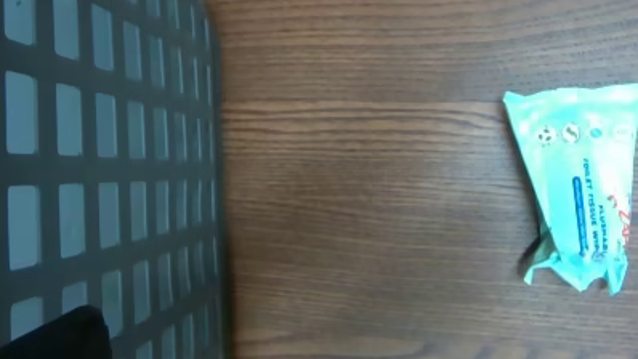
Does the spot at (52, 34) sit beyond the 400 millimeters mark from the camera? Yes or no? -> No
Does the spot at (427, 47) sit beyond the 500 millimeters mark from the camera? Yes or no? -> No
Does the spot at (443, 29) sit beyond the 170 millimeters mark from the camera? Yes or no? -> Yes
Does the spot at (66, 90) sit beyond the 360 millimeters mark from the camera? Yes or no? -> No
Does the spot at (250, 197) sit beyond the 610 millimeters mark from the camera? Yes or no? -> No
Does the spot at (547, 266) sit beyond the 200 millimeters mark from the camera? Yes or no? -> Yes
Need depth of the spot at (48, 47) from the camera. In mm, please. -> ~191 millimeters
